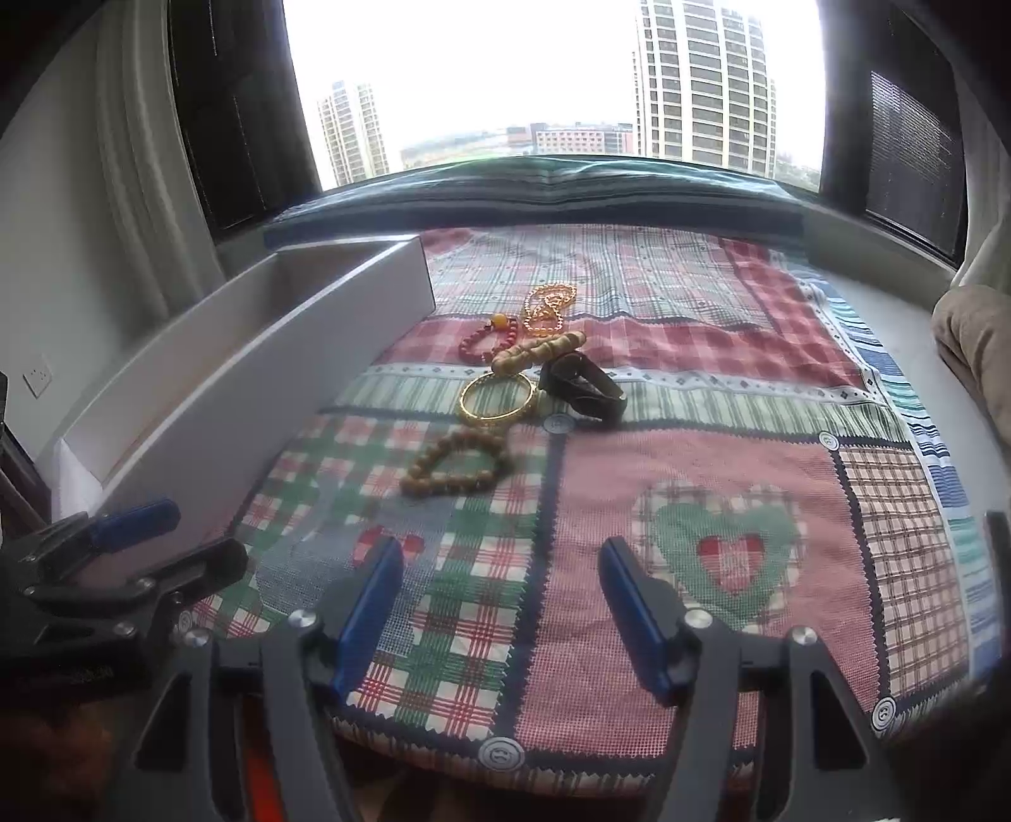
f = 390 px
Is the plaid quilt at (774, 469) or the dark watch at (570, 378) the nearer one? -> the plaid quilt
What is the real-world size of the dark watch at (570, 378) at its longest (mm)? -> 70 millimeters
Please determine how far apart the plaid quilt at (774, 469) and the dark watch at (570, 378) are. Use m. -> 0.179 meters
